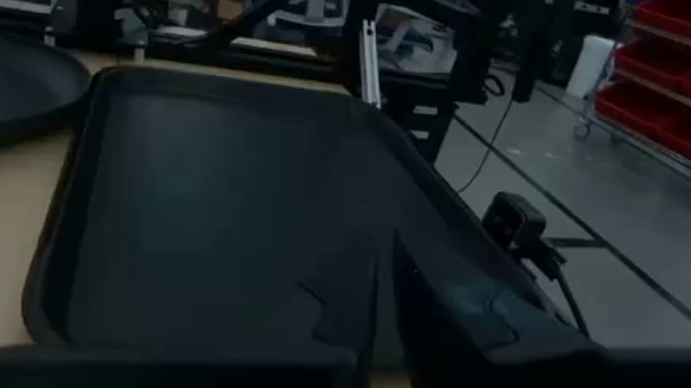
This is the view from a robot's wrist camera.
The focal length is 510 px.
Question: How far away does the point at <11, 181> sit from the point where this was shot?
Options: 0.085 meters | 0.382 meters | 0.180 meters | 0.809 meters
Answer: 0.382 meters

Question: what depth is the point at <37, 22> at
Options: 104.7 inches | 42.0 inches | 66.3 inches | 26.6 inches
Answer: 26.6 inches

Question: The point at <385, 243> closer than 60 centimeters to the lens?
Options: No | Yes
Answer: Yes

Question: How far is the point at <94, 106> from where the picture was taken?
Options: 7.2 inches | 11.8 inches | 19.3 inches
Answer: 19.3 inches

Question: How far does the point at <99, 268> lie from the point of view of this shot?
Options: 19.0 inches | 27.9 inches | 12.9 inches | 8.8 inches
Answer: 12.9 inches

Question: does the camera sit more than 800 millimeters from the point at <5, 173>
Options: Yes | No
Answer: No

